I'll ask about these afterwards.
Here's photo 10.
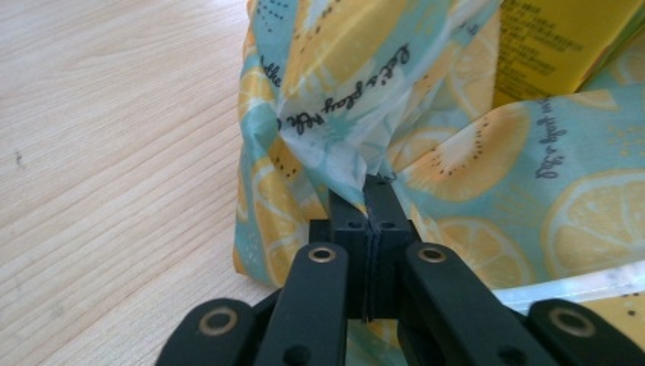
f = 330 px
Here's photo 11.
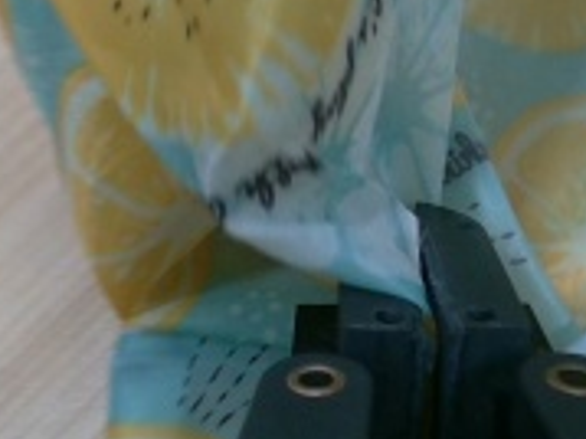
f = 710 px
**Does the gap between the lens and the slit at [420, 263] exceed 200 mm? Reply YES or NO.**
NO.

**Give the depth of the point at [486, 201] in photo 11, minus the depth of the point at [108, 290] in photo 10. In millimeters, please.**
-31 mm.

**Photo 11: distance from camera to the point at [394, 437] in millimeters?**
About 80 mm.

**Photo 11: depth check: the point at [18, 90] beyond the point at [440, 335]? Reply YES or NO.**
YES.

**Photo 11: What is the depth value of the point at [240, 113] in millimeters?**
About 81 mm.

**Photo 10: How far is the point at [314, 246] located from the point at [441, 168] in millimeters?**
About 92 mm.

